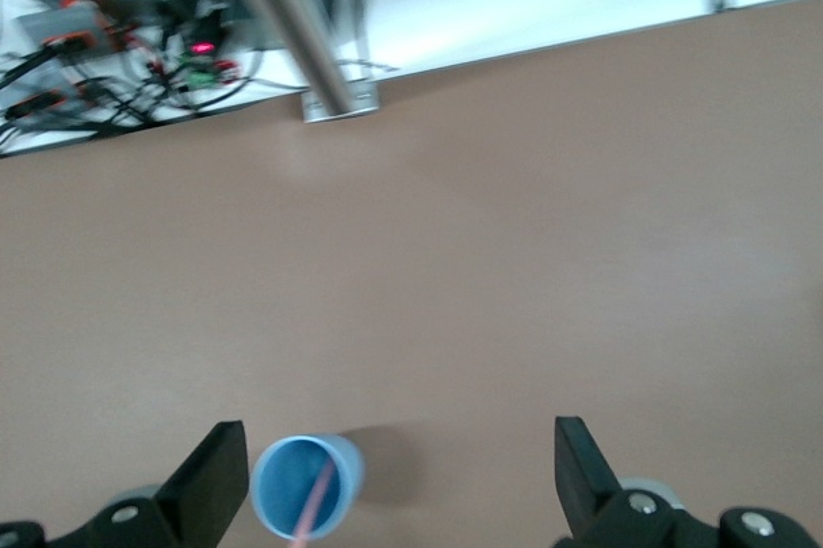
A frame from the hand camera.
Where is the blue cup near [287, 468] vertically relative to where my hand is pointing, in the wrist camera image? Down: 0.190 metres.
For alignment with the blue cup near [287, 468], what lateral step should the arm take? Left: 0.124 metres.
